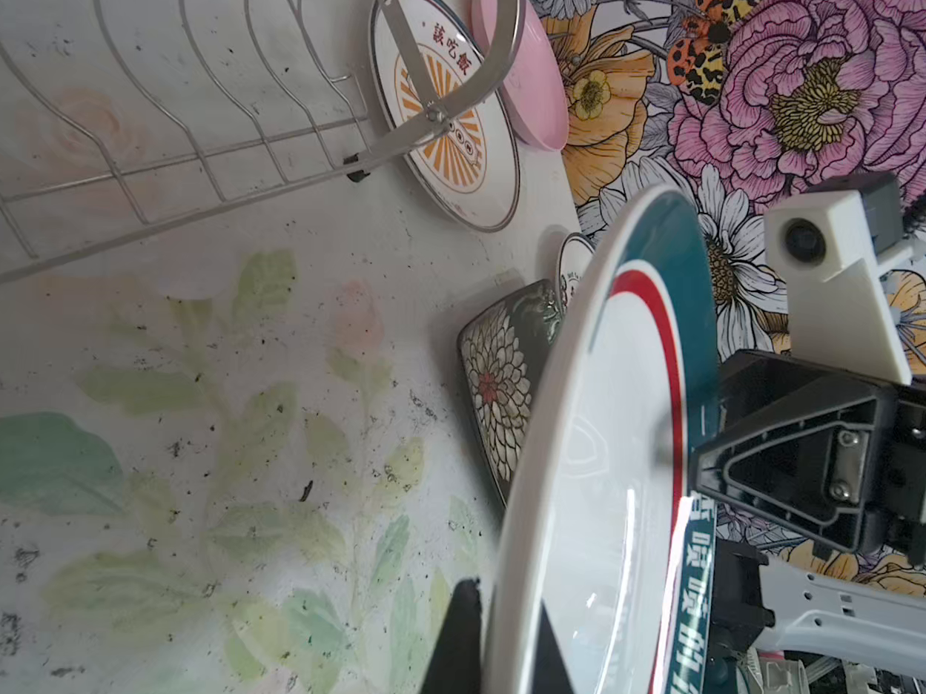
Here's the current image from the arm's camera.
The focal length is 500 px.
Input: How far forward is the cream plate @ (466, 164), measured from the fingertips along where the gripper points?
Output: Approximately 16.1 in.
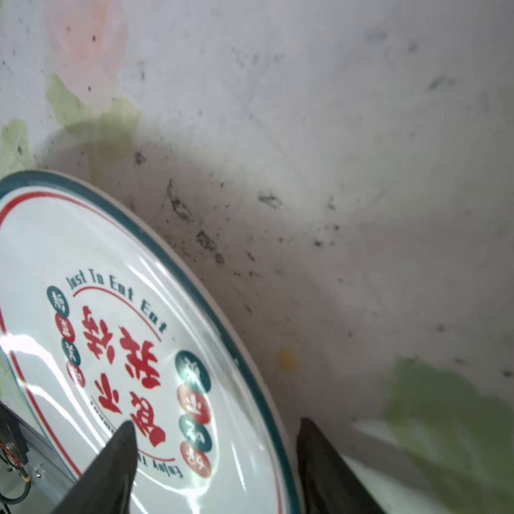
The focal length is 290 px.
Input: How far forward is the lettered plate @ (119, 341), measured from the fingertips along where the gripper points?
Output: Approximately 1.9 in.
